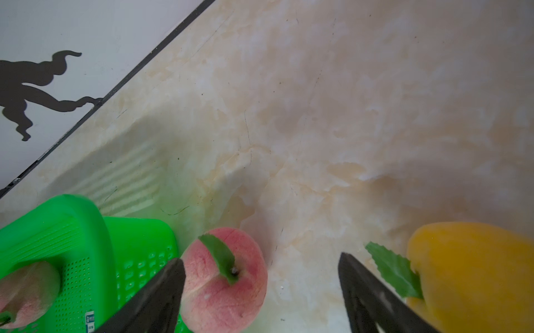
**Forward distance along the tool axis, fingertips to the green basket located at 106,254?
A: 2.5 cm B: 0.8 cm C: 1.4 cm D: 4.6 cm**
A: 2.5 cm

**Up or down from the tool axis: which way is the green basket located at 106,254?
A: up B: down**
B: down

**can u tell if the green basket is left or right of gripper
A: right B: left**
B: left

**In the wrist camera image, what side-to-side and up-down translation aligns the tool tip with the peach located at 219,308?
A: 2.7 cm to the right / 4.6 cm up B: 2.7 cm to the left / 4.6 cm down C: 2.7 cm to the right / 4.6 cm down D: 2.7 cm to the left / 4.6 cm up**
B: 2.7 cm to the left / 4.6 cm down

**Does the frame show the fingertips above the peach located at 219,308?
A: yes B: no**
A: yes

